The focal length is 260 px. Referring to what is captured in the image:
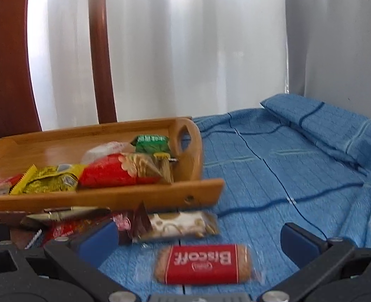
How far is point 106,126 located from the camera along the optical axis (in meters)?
0.438

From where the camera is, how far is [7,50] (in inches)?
14.73

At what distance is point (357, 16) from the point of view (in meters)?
0.295

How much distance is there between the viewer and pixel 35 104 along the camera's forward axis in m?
0.426

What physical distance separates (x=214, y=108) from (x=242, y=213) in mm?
443

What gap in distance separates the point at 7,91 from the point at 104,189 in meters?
0.350

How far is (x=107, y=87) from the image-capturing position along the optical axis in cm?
43.8

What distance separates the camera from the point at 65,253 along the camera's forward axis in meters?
0.077

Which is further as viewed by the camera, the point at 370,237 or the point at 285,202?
the point at 285,202

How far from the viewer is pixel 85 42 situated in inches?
17.37

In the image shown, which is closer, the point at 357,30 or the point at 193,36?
the point at 357,30

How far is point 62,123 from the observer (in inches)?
19.60

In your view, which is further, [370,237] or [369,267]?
[370,237]

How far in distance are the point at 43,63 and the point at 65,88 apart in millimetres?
73

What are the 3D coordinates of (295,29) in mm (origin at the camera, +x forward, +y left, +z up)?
(461, -219, 247)

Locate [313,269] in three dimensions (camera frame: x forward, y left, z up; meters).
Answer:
(0.065, -0.037, -0.035)

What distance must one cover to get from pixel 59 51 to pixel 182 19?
0.830 ft
